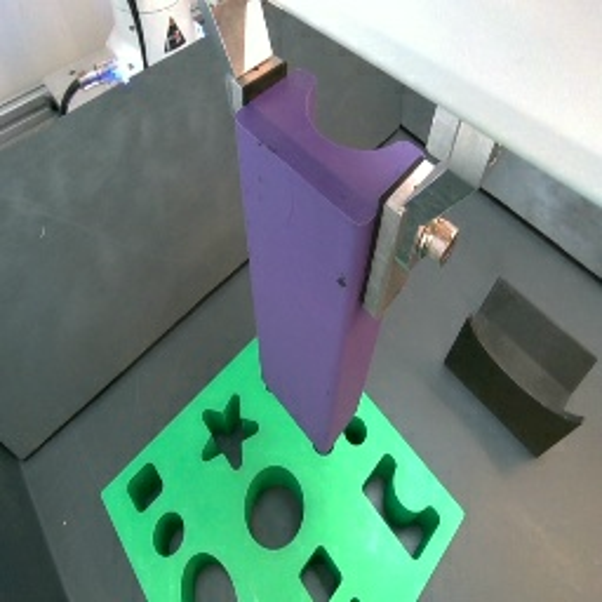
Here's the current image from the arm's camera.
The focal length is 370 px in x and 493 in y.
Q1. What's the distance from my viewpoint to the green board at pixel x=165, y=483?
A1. Approximately 33.2 cm.

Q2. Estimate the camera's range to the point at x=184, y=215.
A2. Approximately 45.2 cm.

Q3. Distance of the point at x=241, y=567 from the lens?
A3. Approximately 30.3 cm.

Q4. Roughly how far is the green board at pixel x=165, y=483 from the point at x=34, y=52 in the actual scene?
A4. Approximately 69.7 cm.

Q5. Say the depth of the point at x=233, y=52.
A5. Approximately 13.5 cm.

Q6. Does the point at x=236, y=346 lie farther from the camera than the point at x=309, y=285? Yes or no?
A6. Yes.

